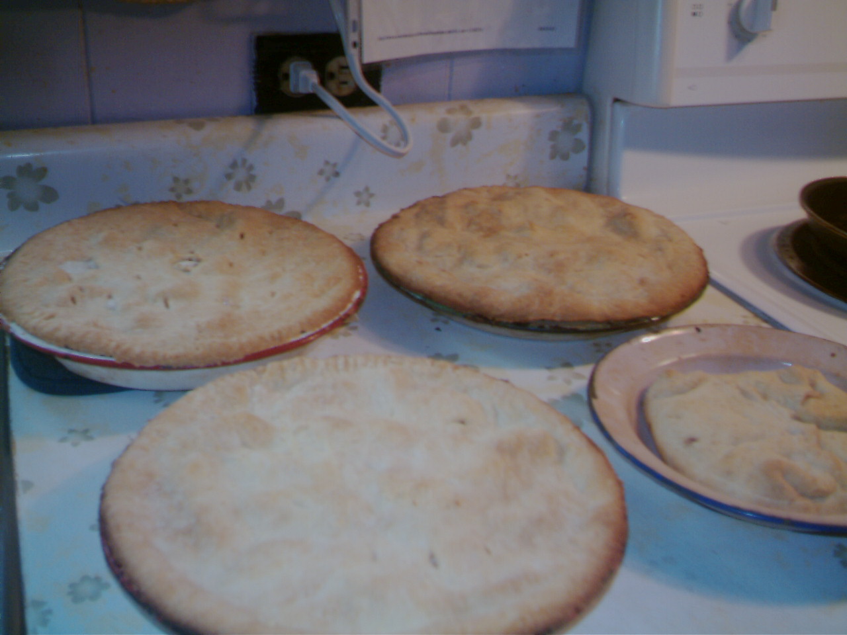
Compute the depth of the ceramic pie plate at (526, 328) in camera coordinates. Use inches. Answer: approximately 29.6 in
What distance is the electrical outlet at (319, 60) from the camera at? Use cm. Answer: approximately 90.5 cm
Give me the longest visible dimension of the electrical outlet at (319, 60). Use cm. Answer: approximately 10.9 cm
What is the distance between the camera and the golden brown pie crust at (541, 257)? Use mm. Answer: approximately 827 mm
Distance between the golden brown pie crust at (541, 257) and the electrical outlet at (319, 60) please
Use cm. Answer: approximately 26.3 cm
